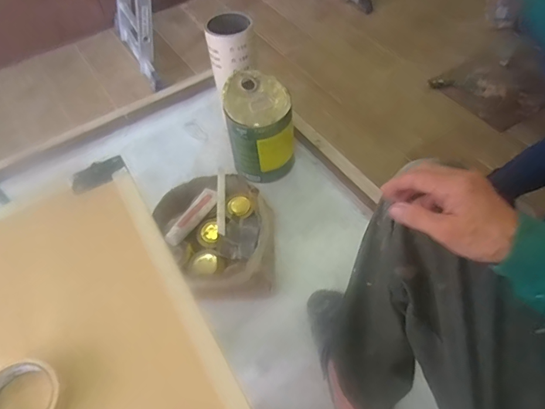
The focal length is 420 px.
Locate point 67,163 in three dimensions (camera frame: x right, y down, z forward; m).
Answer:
(-0.590, -0.119, 1.223)

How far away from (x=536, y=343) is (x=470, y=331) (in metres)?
0.060

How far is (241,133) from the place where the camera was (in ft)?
3.210

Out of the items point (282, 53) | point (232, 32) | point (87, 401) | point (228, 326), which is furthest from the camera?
point (282, 53)

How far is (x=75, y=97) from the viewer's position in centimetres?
197.5

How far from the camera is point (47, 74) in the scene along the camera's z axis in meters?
2.095

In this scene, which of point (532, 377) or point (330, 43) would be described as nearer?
point (532, 377)

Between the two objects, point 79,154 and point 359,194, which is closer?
point 359,194

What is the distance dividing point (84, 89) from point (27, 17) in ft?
1.504

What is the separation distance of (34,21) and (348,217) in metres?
1.923

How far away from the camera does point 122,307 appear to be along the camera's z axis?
516 millimetres

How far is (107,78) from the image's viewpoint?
2048 millimetres

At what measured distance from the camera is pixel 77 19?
7.030 feet

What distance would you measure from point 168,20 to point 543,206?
2032mm

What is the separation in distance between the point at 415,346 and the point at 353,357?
0.448ft

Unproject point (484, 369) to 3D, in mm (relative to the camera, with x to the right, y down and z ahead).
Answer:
(221, 172, 443)

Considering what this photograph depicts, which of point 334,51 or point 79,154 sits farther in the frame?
point 334,51

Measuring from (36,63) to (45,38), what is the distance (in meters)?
0.133

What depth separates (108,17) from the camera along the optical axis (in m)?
2.196

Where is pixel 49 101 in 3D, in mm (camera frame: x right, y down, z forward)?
(-1026, -473, 1953)

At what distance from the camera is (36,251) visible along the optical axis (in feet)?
1.901

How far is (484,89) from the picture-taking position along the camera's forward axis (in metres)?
1.806

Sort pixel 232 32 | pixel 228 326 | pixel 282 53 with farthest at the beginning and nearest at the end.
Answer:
pixel 282 53, pixel 232 32, pixel 228 326
